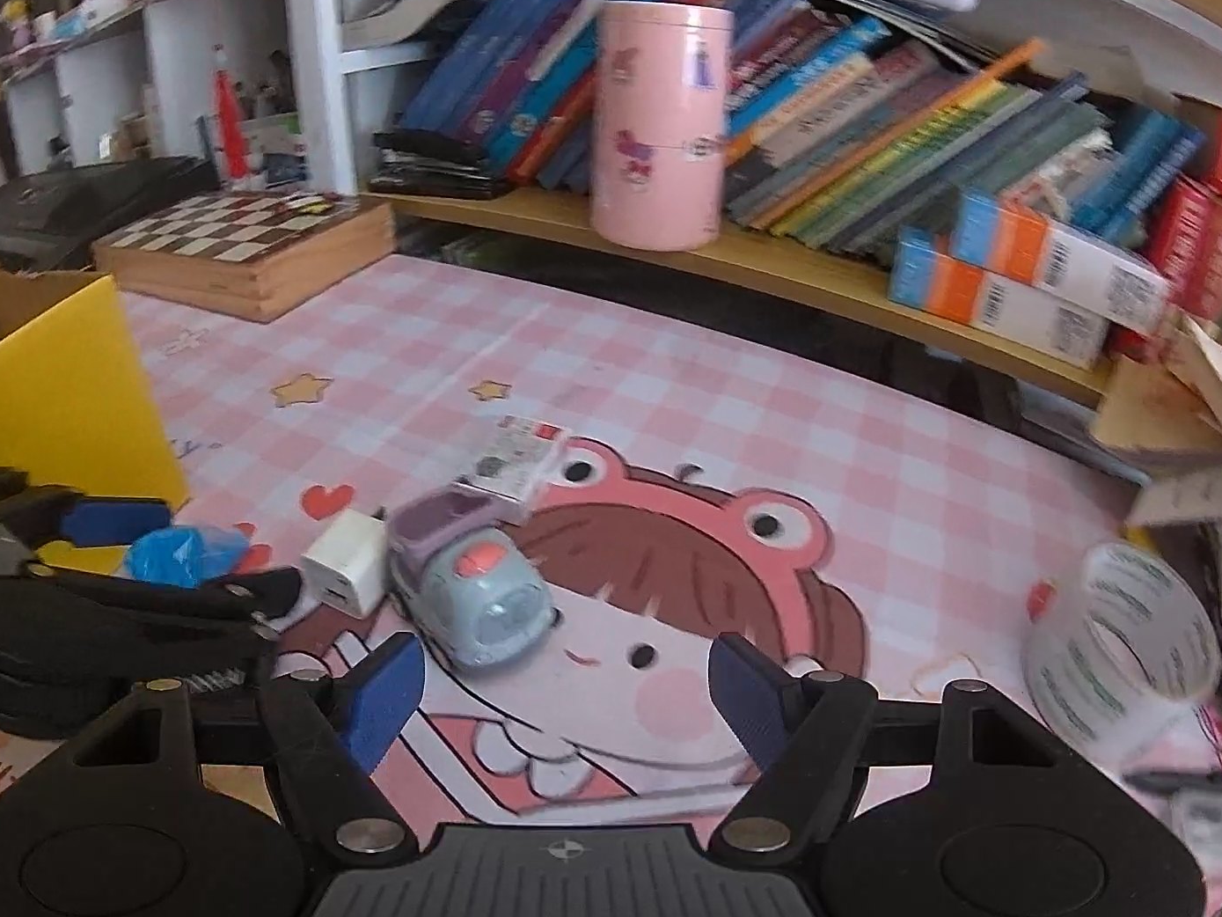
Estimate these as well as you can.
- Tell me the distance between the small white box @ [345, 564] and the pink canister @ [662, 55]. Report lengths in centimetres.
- Approximately 31.7 cm.
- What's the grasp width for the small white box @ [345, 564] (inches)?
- Approximately 1.1 in.
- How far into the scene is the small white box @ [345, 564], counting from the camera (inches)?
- Approximately 8.5 in.
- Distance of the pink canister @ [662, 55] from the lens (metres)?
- Approximately 0.313 m.
